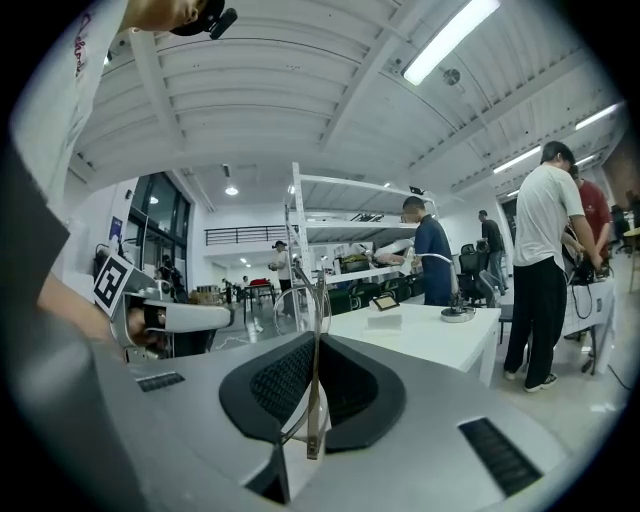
- farther from camera (the surface at <309, 271> vs the surface at <413, 178>): the surface at <413, 178>
- proximity winner the surface at <389, 135> vs the surface at <204, 278>: the surface at <389, 135>
- range to the surface at <203, 269>: 518 centimetres
- nearer of the surface at <187, 270> and the surface at <243, 260>: the surface at <187, 270>
- range the surface at <389, 135> to the surface at <204, 278>: 714 centimetres
- Euclidean distance the surface at <243, 260> to the surface at <309, 271>: 581 centimetres
